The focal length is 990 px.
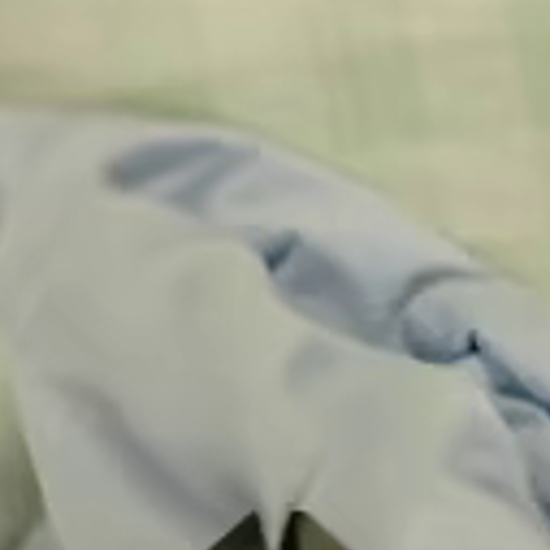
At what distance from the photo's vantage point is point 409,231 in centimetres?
37.9

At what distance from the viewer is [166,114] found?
15.18 inches

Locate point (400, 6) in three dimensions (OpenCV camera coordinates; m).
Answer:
(0.050, -0.106, 0.404)

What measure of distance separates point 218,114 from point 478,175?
10.5cm

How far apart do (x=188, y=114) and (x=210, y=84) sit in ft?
0.05

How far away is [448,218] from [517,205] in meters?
0.03

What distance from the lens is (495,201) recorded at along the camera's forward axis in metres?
0.40

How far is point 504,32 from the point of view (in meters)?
0.41

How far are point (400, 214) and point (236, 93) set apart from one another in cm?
7.9

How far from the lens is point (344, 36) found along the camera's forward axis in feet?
1.31

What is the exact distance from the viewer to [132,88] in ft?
1.27

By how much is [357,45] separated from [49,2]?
0.12 m

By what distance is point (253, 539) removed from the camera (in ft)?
0.58

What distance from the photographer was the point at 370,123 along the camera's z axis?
0.40 metres

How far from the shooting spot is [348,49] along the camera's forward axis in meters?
0.40

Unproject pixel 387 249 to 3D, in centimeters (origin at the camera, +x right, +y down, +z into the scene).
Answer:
(4.2, -1.0, 37.6)

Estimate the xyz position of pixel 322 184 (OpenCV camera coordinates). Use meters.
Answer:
(0.018, -0.034, 0.376)

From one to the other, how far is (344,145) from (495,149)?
0.06 m
